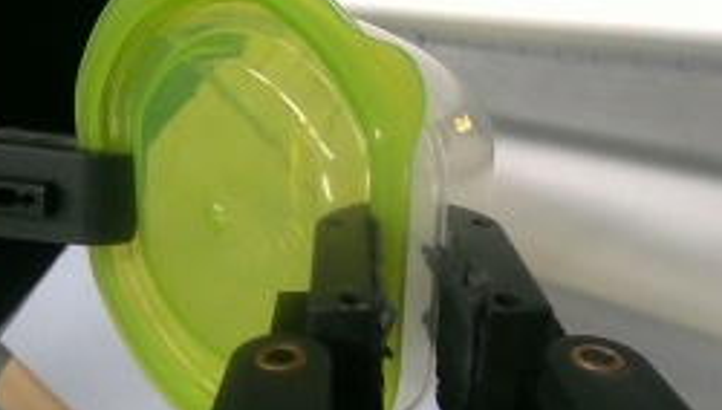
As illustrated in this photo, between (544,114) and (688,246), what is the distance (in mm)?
124

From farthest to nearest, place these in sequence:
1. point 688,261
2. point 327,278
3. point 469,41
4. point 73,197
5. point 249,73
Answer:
point 469,41 > point 688,261 > point 73,197 > point 249,73 > point 327,278

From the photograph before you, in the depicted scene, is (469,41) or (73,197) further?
(469,41)

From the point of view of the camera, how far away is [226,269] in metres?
0.15

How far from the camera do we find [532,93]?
0.42 meters

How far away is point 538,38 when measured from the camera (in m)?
0.44

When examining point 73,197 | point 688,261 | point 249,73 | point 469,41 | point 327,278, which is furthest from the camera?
point 469,41

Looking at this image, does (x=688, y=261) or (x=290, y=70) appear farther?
(x=688, y=261)

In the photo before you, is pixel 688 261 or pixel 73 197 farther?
pixel 688 261

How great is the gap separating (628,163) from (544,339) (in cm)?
31.4

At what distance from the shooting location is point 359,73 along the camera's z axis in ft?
0.34

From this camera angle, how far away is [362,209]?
113 mm

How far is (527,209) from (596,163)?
47 mm

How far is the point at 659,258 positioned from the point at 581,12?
0.637ft

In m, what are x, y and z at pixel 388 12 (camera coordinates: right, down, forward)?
(0.022, -0.158, 0.527)

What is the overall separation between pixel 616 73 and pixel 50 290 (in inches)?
18.81

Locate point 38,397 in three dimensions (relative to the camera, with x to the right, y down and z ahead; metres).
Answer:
(-0.256, 0.153, 0.482)

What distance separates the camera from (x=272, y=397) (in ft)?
0.21

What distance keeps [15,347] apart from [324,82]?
511 millimetres

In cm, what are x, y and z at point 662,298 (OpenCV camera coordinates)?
(14.9, 4.7, 31.3)

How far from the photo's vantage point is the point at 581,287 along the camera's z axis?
1.093 ft

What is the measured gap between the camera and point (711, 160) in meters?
0.34

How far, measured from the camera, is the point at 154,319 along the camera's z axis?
16.6 centimetres
